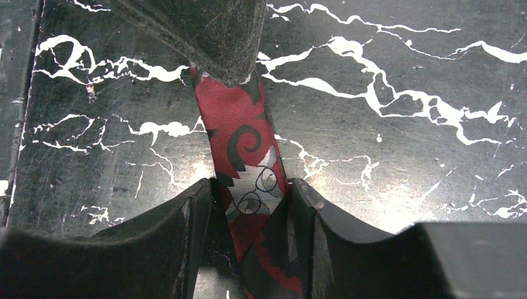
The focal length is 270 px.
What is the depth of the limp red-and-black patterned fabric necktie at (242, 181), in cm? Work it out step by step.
Real size ≈ 3.5 cm
Opposite edges: (219, 188), (283, 171)
Apparent size = √((283 − 219)² + (188 − 171)²) = 66 px
Depth = focal length × real size ÷ apparent size = 270 × 3.5 ÷ 66 = 14.3 cm
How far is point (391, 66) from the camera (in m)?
0.159
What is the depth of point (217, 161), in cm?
14.0
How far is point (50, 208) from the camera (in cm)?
15.4
